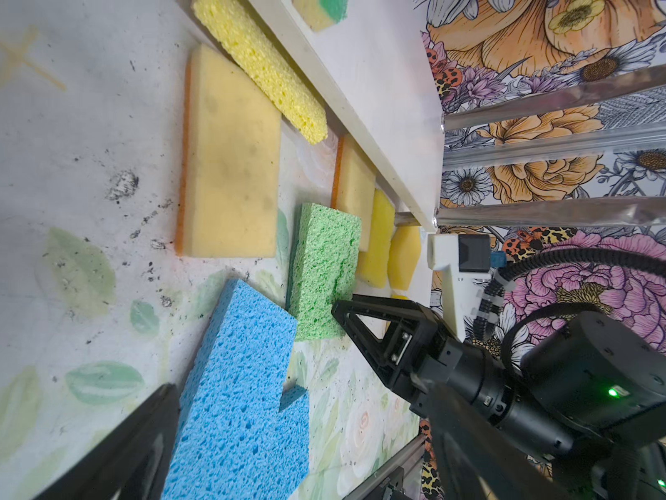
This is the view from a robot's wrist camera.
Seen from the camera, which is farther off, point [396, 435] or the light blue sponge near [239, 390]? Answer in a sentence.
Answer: That's point [396, 435].
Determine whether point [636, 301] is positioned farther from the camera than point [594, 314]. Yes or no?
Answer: yes
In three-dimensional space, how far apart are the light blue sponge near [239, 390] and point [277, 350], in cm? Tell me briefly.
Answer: Looks like 4.2 cm.
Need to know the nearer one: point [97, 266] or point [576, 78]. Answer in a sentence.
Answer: Point [97, 266] is nearer.
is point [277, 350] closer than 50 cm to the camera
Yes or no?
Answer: yes
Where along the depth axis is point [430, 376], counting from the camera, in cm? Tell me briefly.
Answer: Estimated at 23.7 cm.
